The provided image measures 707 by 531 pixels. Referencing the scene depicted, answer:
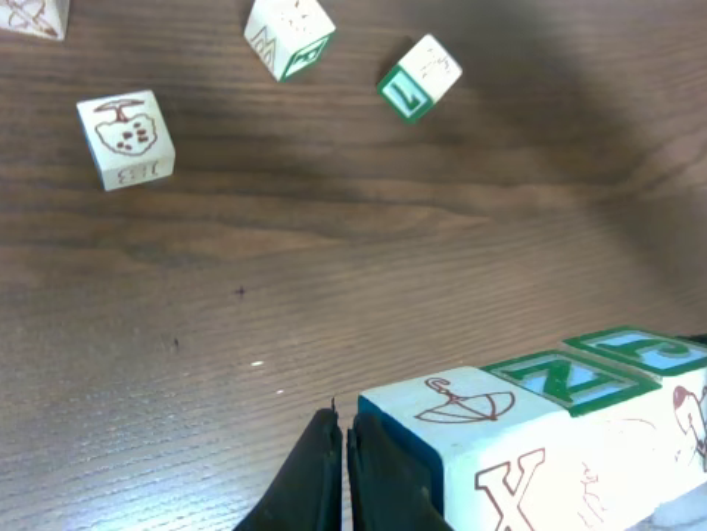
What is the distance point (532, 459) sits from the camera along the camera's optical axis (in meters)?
0.082

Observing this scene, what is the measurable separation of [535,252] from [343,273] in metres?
0.135

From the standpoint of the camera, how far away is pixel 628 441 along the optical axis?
95mm

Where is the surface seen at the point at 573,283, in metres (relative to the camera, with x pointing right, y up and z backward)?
(0.146, -0.012, -0.319)

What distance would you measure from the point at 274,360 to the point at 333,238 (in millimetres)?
70

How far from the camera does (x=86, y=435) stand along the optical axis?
0.642 ft

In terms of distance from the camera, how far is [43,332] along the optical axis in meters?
0.195

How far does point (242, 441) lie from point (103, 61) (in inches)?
7.43

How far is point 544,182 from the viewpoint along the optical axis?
323 millimetres

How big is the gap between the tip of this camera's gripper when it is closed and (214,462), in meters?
0.144

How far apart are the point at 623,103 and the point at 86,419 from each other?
41.0cm

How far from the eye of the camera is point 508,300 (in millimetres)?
295

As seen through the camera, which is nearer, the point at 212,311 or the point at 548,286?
the point at 212,311

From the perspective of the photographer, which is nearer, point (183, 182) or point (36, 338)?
point (36, 338)

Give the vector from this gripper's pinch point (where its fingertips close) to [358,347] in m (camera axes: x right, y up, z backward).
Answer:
(0.005, -0.009, -0.156)

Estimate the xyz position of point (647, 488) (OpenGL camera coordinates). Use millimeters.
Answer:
(62, -47, -101)

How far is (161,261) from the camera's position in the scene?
21.8cm

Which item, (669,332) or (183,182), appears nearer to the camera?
(183,182)

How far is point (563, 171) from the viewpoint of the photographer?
0.332m

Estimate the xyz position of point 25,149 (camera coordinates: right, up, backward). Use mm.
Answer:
(-141, 50, -203)

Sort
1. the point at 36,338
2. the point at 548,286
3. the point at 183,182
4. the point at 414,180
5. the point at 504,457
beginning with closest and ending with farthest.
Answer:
the point at 504,457 < the point at 36,338 < the point at 183,182 < the point at 414,180 < the point at 548,286

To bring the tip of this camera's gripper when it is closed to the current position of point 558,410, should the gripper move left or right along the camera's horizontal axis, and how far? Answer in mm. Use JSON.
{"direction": "right", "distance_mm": 40}

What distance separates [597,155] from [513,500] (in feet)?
1.078

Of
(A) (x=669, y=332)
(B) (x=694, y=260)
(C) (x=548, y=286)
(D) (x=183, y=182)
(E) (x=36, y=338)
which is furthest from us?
(B) (x=694, y=260)

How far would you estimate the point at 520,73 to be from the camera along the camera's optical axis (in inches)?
13.00

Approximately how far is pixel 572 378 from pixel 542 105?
28.1cm

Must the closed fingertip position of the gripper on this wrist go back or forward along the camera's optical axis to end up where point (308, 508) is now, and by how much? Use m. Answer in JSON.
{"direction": "back", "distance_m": 0.036}
